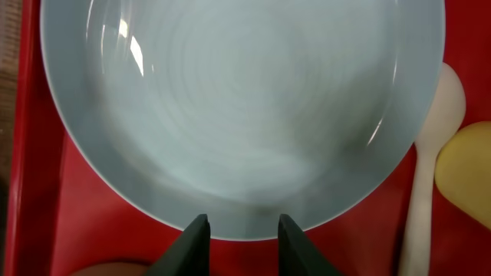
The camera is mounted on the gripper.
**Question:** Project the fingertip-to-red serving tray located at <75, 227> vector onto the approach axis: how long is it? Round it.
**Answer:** 4 cm

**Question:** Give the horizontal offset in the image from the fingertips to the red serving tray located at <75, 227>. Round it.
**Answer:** left: 10 cm

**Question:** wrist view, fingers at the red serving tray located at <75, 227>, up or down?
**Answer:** down

